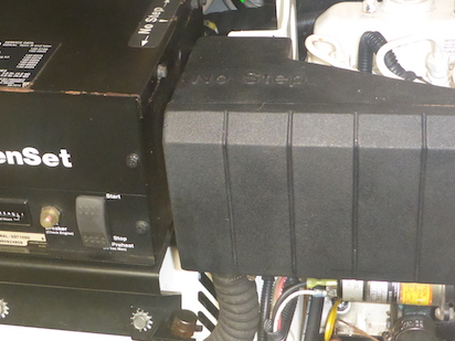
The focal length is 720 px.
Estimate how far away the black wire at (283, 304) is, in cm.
67.2
